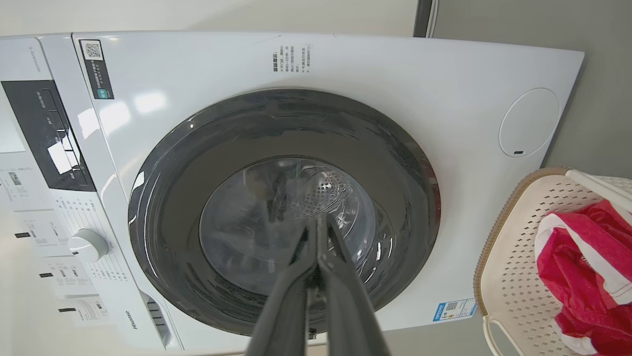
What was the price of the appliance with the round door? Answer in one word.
Unknown

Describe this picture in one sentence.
A gripper is held in front of a white front-loading washing machine with a dark round door, and a cream perforated basket holding red and white fabric stands nearby.

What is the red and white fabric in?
The red and white fabric is in a cream perforated basket.

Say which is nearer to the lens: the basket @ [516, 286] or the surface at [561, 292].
the surface at [561, 292]

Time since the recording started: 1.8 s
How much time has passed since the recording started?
1.8 s have passed since the recording started.

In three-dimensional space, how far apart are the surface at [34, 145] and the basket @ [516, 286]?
~75.6cm

